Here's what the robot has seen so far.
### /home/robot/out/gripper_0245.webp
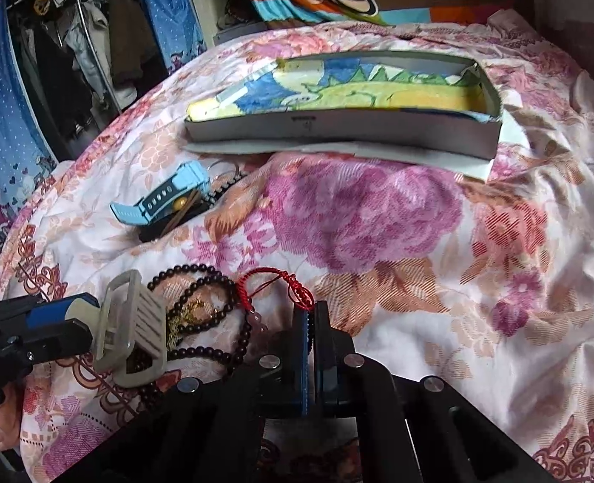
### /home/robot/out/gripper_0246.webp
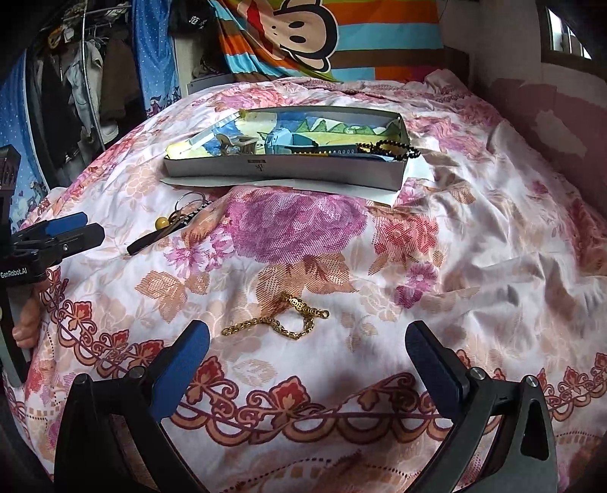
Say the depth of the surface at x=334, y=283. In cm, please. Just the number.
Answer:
17.2
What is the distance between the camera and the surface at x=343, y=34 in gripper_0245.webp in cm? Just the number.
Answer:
83.6
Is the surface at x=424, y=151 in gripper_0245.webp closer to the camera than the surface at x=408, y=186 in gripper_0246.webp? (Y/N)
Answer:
Y.
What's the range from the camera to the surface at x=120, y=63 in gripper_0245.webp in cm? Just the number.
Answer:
73.6
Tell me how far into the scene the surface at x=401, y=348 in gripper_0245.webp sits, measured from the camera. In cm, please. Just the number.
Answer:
10.9
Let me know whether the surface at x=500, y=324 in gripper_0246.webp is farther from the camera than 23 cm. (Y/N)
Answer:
N.
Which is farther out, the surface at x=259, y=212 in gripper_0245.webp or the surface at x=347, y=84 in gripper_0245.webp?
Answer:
surface at x=347, y=84 in gripper_0245.webp
